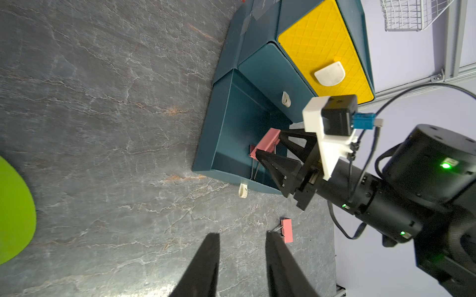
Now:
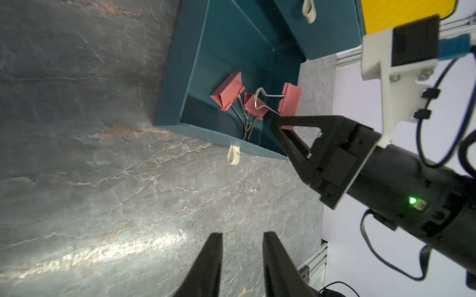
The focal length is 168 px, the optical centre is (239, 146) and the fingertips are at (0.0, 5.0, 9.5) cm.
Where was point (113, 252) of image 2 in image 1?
[163, 260]
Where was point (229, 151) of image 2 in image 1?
[240, 188]
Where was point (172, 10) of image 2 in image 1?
[204, 104]
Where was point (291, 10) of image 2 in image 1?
[275, 99]
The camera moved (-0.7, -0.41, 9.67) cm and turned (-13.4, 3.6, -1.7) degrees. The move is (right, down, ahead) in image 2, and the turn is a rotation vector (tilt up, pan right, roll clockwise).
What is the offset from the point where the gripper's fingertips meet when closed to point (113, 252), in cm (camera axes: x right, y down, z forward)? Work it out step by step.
In image 1: (163, 260)
Lens distortion: small
With the camera's turn undone = (163, 260) rotated by (13.4, -3.6, 1.7) degrees = (157, 210)
Shift in x = 157 - 113 = 44 px
Pixels from centre = 157 - 239 = -82 px
Depth = (focal length · move right - pixels from centre · move ahead) / shift = (168 · (-0.7) - (-82) · 9.67) / 44 = (-117.6 - (-792.94)) / 44 = 675.34 / 44 = 15.3 cm
Right of the camera ≈ -11.6 cm
Down from the camera ≈ 9.1 cm
From the fingertips = (right, down, depth) - fingertips = (-11.6, 9.1, 15.3) - (0.0, 5.0, 9.5) = (-11.6, 4.1, 5.8) cm
Would the fingertips close on that exact spot? no
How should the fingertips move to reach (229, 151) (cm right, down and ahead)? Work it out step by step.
In image 1: (240, 188)
Lens distortion: small
With the camera's turn undone = (240, 188) rotated by (13.4, -3.6, 1.7) degrees = (229, 148)
Shift in y = 148 - 151 = -3 px, too small to triangulate
Depth ≈ 21.2 cm
Right of the camera = (x - centre x) · depth / focal length = (229 - 239) · 21.2 / 168 = -1.3 cm
Down from the camera = (y - centre y) · depth / focal length = (151 - 146) · 21.2 / 168 = 0.6 cm
From the fingertips = (right, down, depth) - fingertips = (-1.3, 0.6, 21.2) - (0.0, 5.0, 9.5) = (-1.3, -4.4, 11.7) cm
Would the fingertips close on that exact spot? no
